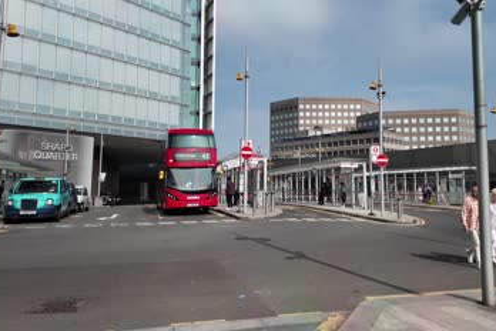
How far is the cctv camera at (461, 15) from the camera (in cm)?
596.5
